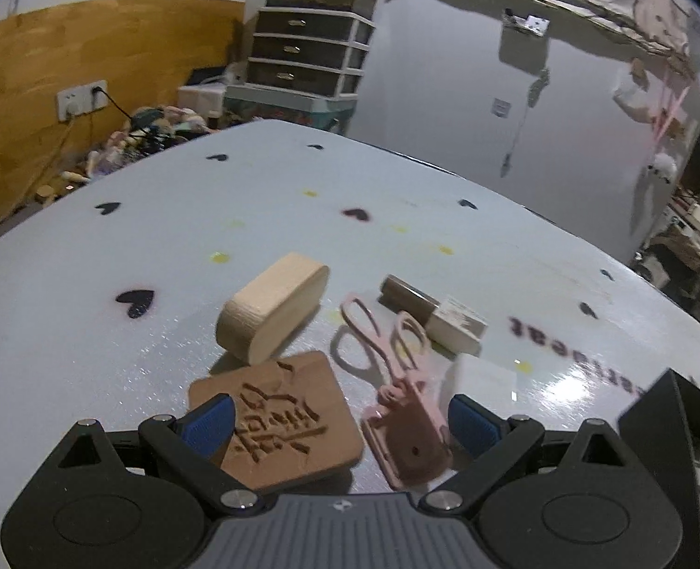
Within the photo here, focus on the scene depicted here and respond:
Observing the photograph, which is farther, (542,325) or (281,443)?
(542,325)

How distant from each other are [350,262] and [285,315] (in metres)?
0.111

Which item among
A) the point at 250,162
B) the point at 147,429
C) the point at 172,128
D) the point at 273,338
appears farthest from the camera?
the point at 172,128

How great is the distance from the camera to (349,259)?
0.975 ft

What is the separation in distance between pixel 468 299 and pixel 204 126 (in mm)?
949

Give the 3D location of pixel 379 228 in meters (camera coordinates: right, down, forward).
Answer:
(0.030, -0.057, 0.352)

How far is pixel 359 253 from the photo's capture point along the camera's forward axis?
1.009ft

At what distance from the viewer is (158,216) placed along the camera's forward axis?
292 millimetres

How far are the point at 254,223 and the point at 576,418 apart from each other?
1.057ft

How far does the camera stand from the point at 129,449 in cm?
7.5

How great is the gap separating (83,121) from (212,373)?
3.257ft

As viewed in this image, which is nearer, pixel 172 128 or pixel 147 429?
pixel 147 429

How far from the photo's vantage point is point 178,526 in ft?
0.144

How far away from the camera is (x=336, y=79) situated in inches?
34.99

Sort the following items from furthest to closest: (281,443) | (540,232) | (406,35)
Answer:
(406,35), (540,232), (281,443)

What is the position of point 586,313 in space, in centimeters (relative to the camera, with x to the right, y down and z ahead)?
(27.1, 2.6, 33.0)

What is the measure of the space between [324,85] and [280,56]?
0.176m

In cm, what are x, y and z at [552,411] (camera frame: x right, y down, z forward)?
(15.0, 8.9, 21.1)

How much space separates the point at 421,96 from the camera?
1.015m

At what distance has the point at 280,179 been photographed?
0.399m

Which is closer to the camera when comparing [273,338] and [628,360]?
[273,338]

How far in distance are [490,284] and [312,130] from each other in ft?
1.465

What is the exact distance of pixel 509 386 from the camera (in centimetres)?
18.6
